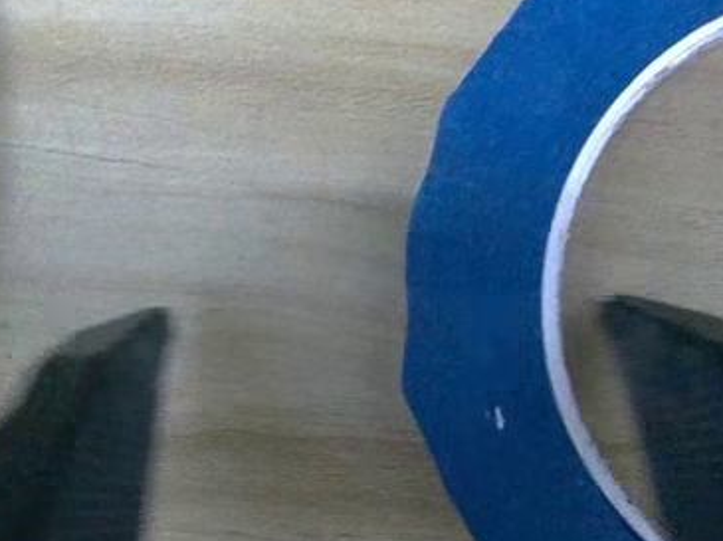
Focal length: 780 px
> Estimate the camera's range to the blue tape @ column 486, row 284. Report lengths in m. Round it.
0.10m
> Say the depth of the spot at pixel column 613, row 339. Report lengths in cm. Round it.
11cm
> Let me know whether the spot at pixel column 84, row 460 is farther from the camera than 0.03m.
Yes
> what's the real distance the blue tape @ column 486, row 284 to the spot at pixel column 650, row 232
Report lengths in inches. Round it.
1in
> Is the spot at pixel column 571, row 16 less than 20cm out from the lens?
Yes
